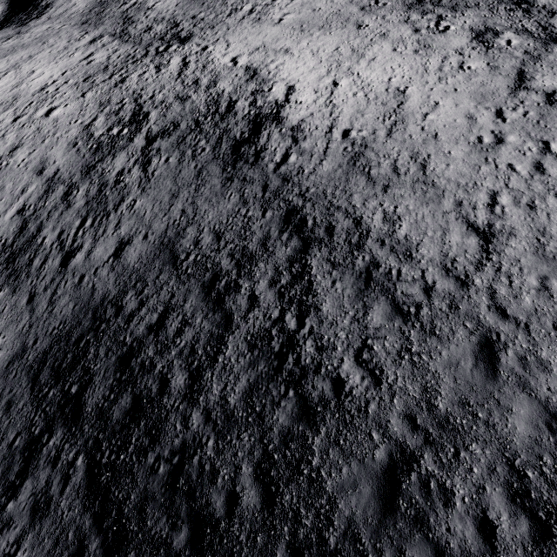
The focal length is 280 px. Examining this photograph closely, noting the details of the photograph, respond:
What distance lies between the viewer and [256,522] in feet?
23.1

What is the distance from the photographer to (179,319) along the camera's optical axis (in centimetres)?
1056

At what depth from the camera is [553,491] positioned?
5.95 m

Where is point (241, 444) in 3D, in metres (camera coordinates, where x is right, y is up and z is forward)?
(-1.06, -4.76, 7.99)

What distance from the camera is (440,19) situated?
1992 cm

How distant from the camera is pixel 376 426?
7340mm

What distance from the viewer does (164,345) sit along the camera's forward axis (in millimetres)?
10234

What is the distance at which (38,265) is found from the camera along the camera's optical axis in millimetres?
14031

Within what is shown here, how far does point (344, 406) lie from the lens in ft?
25.5

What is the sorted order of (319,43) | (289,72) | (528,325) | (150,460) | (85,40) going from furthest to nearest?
1. (85,40)
2. (319,43)
3. (289,72)
4. (150,460)
5. (528,325)

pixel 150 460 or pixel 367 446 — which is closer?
pixel 367 446

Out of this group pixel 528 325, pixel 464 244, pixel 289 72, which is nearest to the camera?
pixel 528 325

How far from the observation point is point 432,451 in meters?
6.80

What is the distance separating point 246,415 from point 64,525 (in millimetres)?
6363

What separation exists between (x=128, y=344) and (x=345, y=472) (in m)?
8.60

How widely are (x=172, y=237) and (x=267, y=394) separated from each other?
325 inches

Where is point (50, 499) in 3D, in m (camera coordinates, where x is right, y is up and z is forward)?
(-7.18, -6.99, 8.79)

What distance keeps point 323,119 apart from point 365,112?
220cm

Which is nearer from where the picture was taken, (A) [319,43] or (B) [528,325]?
(B) [528,325]

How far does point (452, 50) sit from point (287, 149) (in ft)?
42.6

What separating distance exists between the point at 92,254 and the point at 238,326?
8.93 meters

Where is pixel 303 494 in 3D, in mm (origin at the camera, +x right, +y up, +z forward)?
(627, -5469, 7043)
